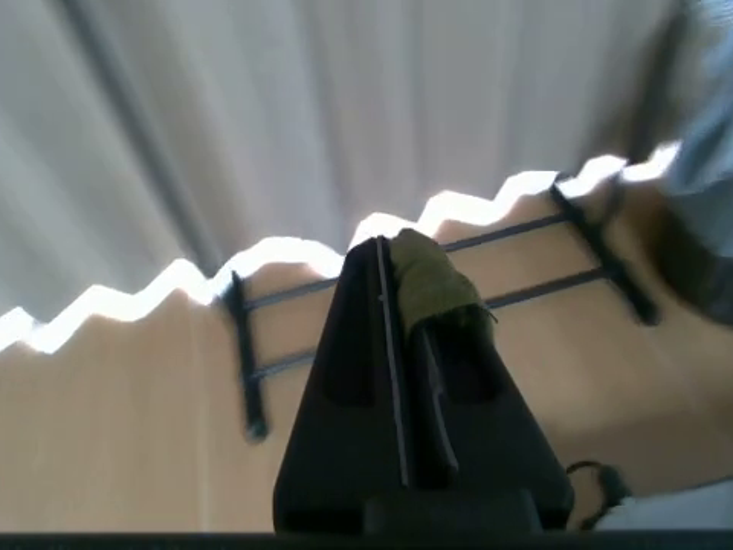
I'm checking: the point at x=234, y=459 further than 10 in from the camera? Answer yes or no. yes
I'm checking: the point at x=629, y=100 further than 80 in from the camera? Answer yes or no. no
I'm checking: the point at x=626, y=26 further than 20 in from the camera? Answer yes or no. yes
